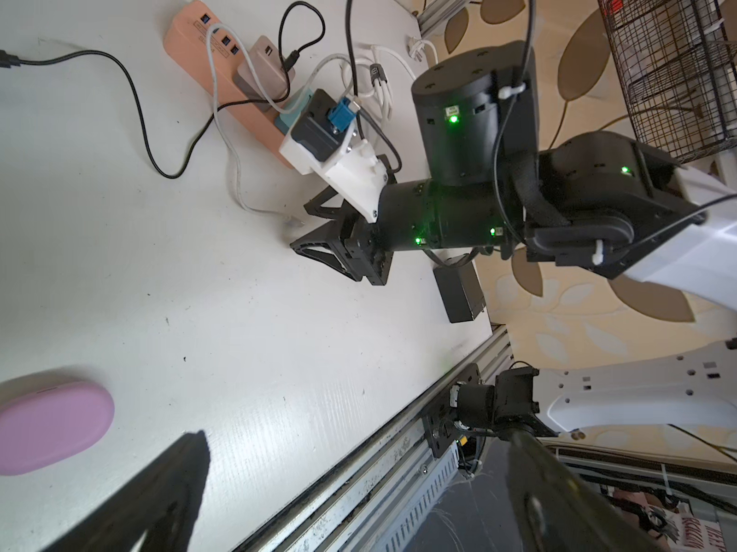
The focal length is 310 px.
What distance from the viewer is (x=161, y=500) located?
0.235ft

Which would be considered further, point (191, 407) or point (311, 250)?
point (311, 250)

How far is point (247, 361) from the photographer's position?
0.932 ft

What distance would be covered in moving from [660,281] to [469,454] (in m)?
0.41

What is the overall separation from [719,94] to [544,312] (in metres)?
0.42

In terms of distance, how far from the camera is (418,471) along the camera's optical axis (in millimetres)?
427

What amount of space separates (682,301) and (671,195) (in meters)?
0.52

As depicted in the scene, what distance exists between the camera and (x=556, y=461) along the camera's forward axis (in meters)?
0.08

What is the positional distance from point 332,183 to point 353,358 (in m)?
0.21

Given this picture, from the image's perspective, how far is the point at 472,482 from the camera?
0.52 meters

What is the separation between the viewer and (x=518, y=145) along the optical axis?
0.663 feet

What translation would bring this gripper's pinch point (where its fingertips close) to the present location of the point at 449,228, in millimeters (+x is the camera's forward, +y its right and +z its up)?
(160, 70, 87)

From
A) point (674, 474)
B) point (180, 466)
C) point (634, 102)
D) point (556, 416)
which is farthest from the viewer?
point (674, 474)

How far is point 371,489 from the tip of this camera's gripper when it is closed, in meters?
0.33

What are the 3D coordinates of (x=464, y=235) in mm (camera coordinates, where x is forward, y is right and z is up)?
(253, 77, 31)

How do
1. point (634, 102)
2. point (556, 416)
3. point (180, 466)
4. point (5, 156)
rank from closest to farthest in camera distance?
point (180, 466), point (5, 156), point (556, 416), point (634, 102)

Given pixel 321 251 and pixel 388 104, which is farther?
pixel 388 104

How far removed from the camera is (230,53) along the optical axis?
0.972ft

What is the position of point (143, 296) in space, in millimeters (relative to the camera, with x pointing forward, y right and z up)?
(233, -175, -15)

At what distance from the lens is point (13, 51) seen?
202 millimetres

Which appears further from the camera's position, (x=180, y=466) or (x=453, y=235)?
(x=453, y=235)

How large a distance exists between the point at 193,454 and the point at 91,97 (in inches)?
11.14

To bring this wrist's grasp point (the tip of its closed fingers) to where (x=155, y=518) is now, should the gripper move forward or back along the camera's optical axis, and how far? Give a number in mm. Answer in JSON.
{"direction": "back", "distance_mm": 25}

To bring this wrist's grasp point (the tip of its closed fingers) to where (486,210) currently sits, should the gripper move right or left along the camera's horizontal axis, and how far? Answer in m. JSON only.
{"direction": "right", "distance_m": 0.093}

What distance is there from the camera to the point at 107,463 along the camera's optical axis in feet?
0.66

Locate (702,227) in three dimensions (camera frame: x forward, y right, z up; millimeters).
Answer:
(187, 194, 27)

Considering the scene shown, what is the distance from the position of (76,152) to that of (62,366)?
0.14 meters
